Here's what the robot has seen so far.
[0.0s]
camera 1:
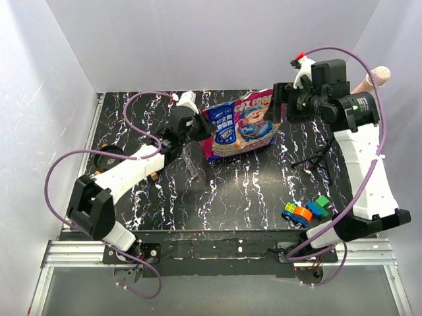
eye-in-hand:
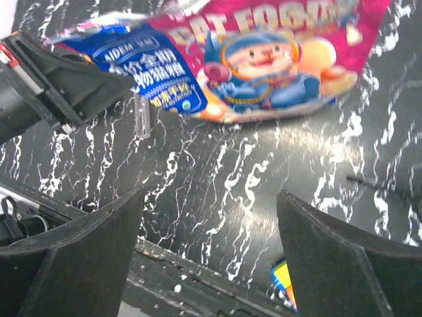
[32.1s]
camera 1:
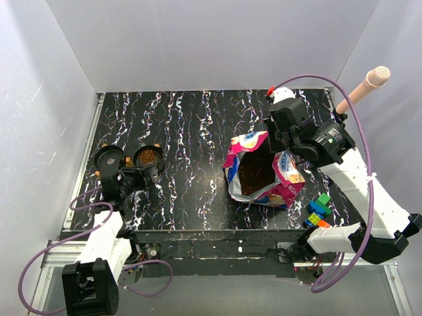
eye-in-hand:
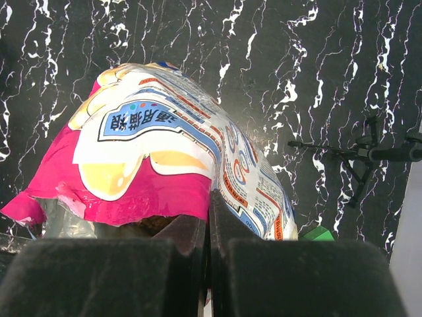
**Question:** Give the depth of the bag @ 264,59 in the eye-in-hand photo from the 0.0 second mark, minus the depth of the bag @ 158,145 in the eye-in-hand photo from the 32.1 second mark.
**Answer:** 0.133 m.

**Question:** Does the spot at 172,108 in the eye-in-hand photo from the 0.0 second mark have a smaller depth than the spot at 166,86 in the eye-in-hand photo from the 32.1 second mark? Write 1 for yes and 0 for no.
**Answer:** 0

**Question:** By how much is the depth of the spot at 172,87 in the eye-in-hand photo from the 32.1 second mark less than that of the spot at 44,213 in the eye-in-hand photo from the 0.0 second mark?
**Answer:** 0.438 m.

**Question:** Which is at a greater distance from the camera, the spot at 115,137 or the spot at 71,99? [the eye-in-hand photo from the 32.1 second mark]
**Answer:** The spot at 71,99.

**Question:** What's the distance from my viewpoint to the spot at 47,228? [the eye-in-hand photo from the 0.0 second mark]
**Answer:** 0.619 m.

